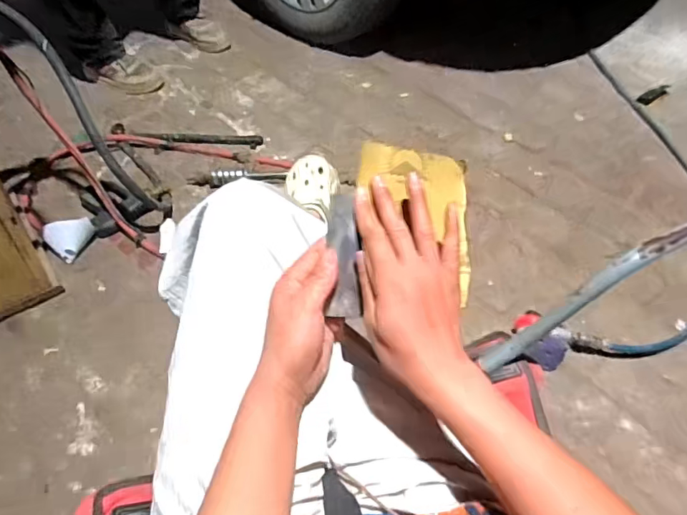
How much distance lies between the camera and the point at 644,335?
1039 millimetres

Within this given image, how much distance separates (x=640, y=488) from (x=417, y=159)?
2.578ft

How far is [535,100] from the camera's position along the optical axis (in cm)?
148.6

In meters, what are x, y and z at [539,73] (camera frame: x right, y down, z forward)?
(0.606, -0.569, 1.542)

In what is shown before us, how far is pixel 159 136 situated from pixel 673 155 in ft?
4.666

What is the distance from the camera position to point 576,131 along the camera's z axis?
1415mm

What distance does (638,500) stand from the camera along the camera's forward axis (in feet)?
2.835

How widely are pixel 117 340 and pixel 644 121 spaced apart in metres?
1.509

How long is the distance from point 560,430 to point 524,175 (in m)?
0.671

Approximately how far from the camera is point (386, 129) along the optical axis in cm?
144.6

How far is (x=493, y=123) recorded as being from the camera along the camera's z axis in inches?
57.81

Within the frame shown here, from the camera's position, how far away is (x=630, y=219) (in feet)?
3.891

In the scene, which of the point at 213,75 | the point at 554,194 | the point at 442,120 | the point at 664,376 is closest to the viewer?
the point at 664,376

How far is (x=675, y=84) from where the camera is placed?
158.1cm

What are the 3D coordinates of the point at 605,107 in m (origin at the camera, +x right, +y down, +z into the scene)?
(0.774, -0.442, 1.475)

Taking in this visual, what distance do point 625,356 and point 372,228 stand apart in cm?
83.3

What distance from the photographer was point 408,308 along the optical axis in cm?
39.4

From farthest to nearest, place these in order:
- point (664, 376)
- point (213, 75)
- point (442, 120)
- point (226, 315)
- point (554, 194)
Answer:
point (213, 75)
point (442, 120)
point (554, 194)
point (664, 376)
point (226, 315)

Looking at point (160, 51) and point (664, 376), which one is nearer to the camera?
point (664, 376)

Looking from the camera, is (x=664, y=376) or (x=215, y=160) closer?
(x=664, y=376)

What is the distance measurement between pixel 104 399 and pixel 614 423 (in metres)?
0.978

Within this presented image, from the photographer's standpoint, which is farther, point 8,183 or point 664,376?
point 8,183

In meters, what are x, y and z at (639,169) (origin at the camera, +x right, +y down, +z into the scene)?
(0.775, -0.230, 1.309)
